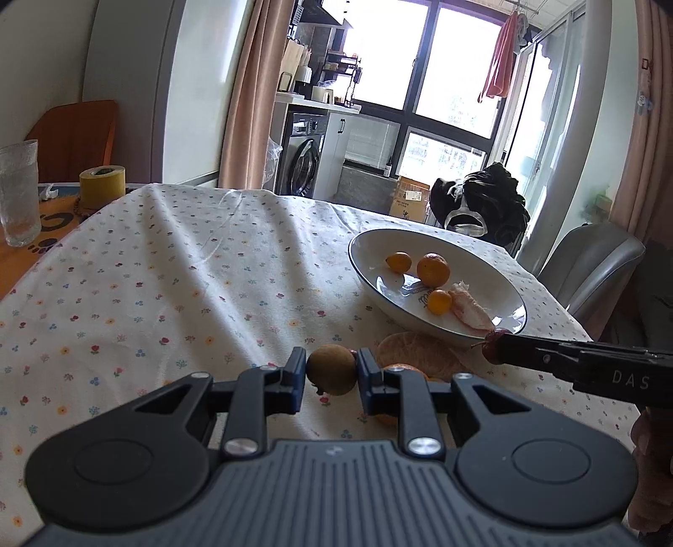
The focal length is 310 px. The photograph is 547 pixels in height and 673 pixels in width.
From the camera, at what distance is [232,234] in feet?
1.221

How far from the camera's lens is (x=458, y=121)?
2.370 m

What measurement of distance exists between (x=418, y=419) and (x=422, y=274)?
0.292m

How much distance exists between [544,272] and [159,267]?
1394 millimetres

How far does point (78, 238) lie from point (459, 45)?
3002 millimetres

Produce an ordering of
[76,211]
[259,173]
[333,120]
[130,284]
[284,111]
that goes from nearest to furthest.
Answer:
[130,284]
[76,211]
[259,173]
[284,111]
[333,120]

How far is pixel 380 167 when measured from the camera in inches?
110.65

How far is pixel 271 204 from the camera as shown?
0.476 m

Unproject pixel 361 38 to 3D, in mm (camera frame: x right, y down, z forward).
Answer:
(262, -2283, 2294)

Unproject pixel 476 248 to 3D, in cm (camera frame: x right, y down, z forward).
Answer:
(26.8, -6.0, 54.2)

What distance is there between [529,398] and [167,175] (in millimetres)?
1065

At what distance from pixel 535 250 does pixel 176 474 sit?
4.877ft

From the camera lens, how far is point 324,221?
0.474m

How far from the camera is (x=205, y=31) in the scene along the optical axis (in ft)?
2.302

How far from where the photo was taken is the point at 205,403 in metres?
0.080

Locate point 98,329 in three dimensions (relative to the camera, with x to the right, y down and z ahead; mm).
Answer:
(-185, 38, 193)

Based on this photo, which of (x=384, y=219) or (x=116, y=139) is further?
(x=116, y=139)

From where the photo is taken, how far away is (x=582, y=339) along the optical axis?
0.340 meters

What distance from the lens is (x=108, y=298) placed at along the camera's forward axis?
0.735 feet

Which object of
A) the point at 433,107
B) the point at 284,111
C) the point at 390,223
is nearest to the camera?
the point at 390,223

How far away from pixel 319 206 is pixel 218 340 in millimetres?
359

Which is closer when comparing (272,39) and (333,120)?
(272,39)

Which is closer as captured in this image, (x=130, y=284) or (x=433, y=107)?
(x=130, y=284)
